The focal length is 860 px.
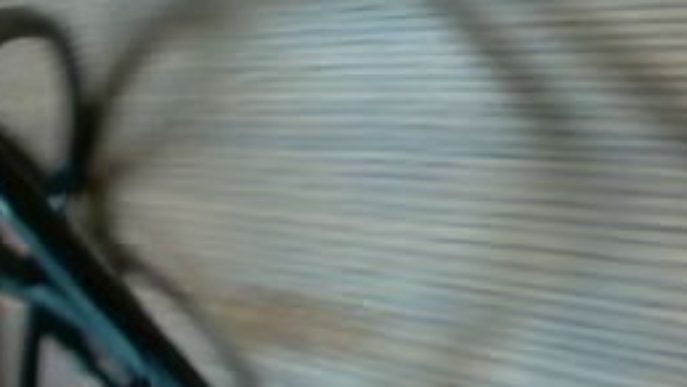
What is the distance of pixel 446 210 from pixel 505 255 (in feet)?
0.04

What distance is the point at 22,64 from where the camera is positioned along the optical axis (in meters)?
0.22

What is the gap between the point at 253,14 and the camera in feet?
0.54

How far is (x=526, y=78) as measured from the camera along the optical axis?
134mm

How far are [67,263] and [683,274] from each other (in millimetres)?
139

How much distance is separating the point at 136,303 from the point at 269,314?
1.72 inches

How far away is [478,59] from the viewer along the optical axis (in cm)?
13.8

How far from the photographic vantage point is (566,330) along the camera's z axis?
0.480 feet

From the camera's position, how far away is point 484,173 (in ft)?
0.47

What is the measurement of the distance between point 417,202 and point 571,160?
0.03 metres

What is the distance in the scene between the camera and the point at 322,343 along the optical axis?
0.606ft

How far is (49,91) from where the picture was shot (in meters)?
0.21

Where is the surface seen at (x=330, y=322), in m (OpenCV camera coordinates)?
(-0.002, 0.026, 0.181)

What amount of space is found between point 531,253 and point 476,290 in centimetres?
1.5

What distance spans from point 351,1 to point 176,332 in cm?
10.3

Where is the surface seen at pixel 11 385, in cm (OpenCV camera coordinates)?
(-10.1, 5.8, 27.4)

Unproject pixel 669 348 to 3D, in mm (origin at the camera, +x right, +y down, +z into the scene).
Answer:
(52, 24, 136)

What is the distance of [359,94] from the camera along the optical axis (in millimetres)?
155
